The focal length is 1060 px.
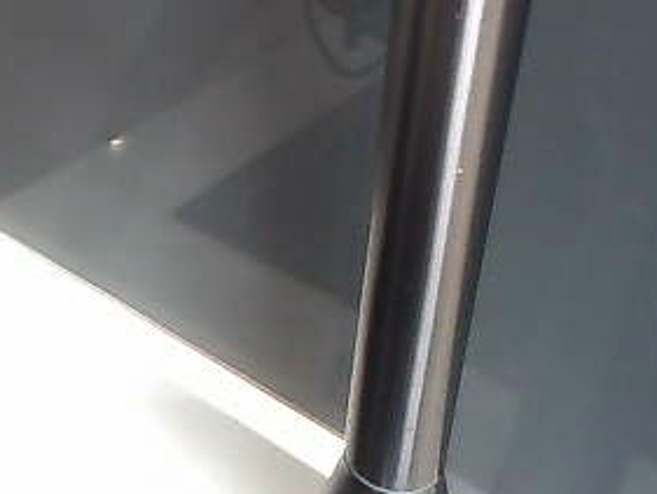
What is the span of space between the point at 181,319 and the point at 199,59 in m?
0.12

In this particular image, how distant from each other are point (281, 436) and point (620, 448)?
0.405 feet

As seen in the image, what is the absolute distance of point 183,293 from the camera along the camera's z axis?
1.329 ft

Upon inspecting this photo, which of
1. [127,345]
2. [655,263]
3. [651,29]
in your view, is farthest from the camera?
[127,345]

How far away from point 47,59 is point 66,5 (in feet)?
0.10

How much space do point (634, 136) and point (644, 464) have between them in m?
0.10

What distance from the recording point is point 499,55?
0.19m

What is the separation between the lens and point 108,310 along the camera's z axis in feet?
1.42

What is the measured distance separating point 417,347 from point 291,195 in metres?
0.12

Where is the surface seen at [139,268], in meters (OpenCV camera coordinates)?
(-0.075, 0.008, 0.415)

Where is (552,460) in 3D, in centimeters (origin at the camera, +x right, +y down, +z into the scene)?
(6.6, 6.3, 33.1)

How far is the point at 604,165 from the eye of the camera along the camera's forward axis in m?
0.27

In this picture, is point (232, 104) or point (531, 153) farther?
point (232, 104)

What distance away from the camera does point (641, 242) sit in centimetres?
27.7

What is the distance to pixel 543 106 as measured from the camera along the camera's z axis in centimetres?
27.5

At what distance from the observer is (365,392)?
0.24 meters

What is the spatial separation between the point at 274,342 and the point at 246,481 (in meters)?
0.06

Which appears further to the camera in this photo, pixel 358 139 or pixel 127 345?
pixel 127 345

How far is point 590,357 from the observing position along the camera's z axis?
0.30 metres

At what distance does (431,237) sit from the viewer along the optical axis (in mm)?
214

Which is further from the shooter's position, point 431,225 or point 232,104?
point 232,104

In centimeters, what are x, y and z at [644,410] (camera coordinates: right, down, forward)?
(8.4, 4.4, 30.3)

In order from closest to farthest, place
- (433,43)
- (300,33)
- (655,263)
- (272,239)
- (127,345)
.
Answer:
(433,43) < (655,263) < (300,33) < (272,239) < (127,345)
